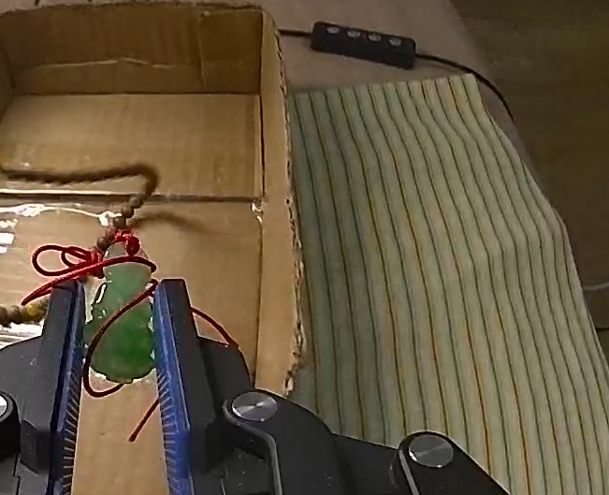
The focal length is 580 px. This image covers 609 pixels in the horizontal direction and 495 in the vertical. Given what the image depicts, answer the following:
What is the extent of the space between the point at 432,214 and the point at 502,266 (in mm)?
45

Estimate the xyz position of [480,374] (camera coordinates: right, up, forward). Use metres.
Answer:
(0.082, -0.058, 0.251)

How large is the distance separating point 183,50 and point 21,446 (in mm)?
268

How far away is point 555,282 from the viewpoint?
280mm

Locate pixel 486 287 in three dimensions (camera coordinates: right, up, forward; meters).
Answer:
(0.090, -0.022, 0.271)

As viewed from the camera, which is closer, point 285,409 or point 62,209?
point 285,409

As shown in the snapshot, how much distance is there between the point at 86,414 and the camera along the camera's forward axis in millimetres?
218

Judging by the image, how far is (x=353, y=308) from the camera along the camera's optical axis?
262mm

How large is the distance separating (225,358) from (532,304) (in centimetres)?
21.8

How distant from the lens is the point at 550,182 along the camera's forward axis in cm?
74.7

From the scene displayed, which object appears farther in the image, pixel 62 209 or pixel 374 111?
pixel 374 111

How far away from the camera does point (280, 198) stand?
0.24 meters

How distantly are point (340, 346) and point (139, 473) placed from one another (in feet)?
0.32

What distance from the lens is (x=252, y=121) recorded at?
310 millimetres

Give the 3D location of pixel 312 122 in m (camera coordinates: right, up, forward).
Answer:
(0.006, 0.069, 0.318)

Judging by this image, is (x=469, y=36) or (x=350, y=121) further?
(x=469, y=36)

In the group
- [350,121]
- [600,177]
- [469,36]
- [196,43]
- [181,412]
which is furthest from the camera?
[600,177]

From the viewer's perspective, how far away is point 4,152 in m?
0.28

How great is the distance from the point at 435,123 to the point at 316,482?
0.28 meters

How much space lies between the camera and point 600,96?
85.0 centimetres

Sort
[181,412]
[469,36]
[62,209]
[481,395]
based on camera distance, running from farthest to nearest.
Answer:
[469,36], [62,209], [481,395], [181,412]

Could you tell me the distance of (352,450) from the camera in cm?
8.4

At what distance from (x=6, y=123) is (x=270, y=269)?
0.18m
